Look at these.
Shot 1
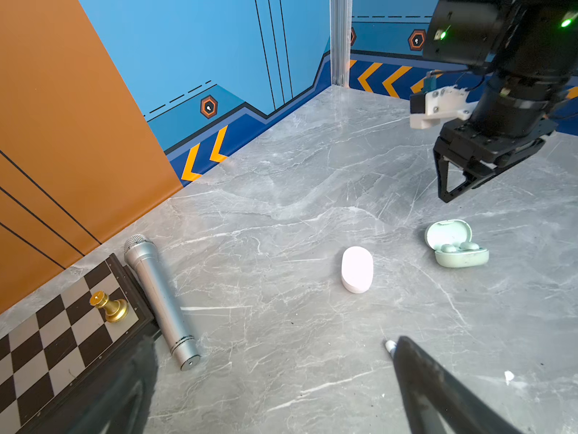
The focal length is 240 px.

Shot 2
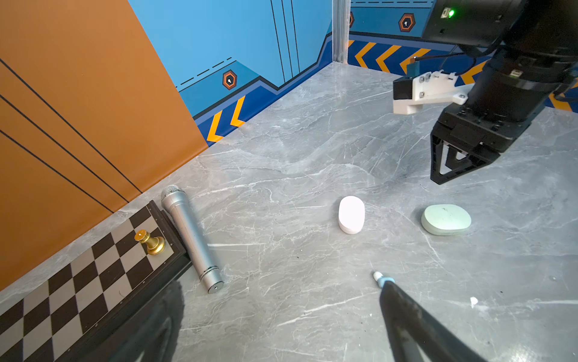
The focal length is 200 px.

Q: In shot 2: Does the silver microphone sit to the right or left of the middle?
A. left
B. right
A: A.
